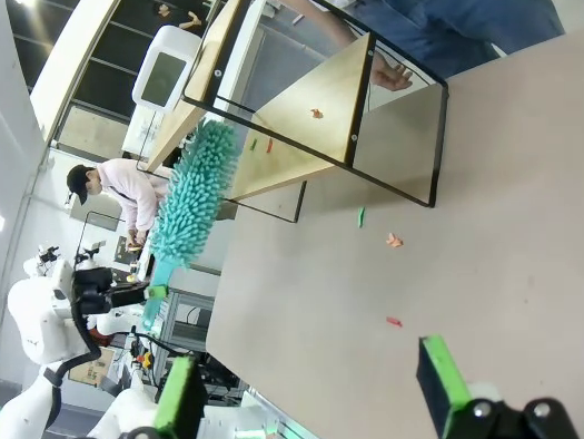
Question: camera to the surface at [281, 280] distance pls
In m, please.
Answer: 0.863 metres.

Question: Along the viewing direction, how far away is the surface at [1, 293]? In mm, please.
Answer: 4331 millimetres.

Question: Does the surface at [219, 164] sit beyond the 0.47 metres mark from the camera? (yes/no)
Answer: Yes.

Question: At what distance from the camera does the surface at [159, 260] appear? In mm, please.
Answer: 702 millimetres.

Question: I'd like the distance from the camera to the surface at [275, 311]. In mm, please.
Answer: 850 millimetres.

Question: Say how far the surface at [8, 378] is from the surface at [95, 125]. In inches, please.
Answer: 147.9 inches.

